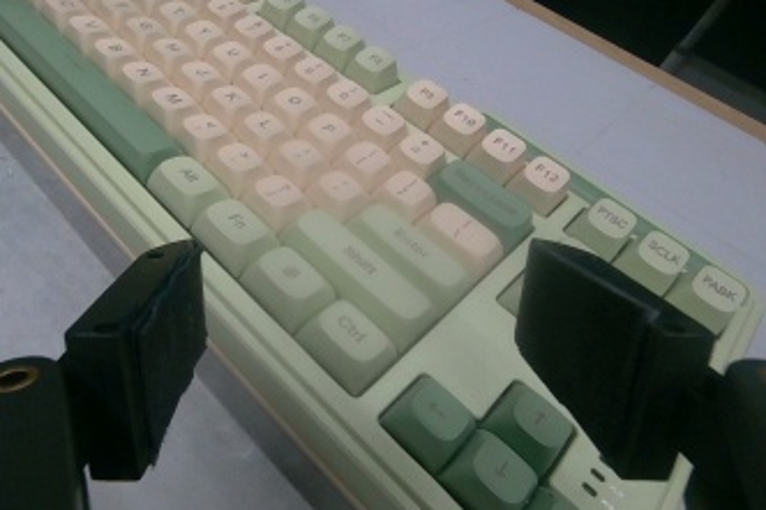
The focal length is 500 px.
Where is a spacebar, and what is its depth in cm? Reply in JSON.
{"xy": [134, 137], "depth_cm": 16.4}
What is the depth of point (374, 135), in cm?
18.5
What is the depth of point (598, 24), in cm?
150.2
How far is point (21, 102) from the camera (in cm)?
17.8
